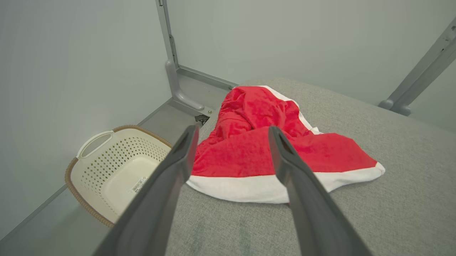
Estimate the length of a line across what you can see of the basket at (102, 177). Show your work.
Real span ≈ 26.3 cm
Edges: (82, 205), (141, 128)
Span in the image = √((141 − 82)² + (205 − 128)²) = 97 px
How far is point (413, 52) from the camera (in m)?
0.501
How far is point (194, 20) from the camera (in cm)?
77.7
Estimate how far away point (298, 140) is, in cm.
25.4
